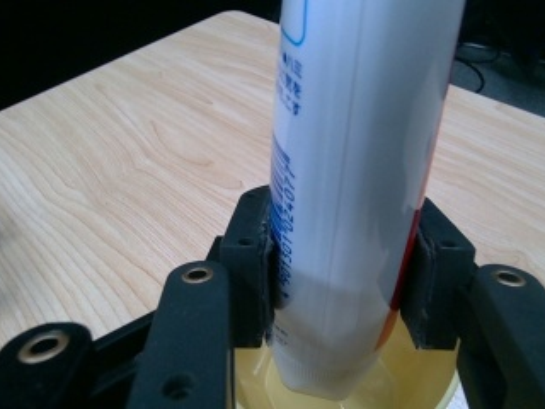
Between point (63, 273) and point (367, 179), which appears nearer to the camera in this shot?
point (367, 179)

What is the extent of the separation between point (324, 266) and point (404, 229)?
1.8 cm

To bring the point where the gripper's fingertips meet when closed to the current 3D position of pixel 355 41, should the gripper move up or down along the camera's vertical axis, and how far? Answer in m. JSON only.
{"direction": "up", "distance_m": 0.030}

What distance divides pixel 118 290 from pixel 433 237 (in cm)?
23.0

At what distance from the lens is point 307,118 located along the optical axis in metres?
0.06

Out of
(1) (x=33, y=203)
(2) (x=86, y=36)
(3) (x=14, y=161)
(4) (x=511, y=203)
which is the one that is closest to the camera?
(4) (x=511, y=203)

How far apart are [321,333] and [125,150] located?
31.9 centimetres

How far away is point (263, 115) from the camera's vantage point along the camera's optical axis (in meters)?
0.37

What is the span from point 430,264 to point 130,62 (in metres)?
0.49

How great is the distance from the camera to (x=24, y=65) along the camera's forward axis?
2.113ft

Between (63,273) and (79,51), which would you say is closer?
(63,273)

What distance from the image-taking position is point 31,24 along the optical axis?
61.9 centimetres

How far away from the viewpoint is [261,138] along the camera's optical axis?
344 mm

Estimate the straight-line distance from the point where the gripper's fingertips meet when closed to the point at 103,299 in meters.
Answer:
0.20

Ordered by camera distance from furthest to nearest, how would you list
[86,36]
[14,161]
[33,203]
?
[86,36] > [14,161] > [33,203]

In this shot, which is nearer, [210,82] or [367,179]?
[367,179]

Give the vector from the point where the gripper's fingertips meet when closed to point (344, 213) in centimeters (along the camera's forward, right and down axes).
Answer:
(-4.4, -0.4, -0.5)

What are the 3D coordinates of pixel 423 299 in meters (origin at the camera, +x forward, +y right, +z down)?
(0.076, 0.032, 0.020)

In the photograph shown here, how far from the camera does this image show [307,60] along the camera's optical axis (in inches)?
2.28

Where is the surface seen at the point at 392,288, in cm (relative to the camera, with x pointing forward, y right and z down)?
(8.0, 2.7, 1.9)

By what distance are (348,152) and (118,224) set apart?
26.7 centimetres

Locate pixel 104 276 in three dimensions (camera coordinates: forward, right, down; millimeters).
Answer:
(262, -114, 50)

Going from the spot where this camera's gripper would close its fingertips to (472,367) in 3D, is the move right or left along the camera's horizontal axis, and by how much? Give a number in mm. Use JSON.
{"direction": "right", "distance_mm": 20}

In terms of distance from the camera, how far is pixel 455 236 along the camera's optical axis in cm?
7.6

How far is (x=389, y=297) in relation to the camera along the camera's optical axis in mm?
80

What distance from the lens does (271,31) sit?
0.49 m

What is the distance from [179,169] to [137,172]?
38 millimetres
